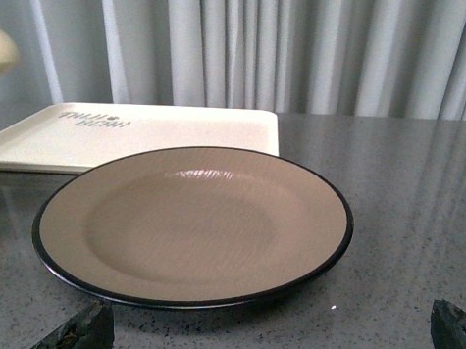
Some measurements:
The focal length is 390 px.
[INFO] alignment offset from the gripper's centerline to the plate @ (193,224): left: 4.2 centimetres; down: 9.6 centimetres
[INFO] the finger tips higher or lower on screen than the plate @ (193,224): lower
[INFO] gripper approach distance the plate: 21.0 centimetres
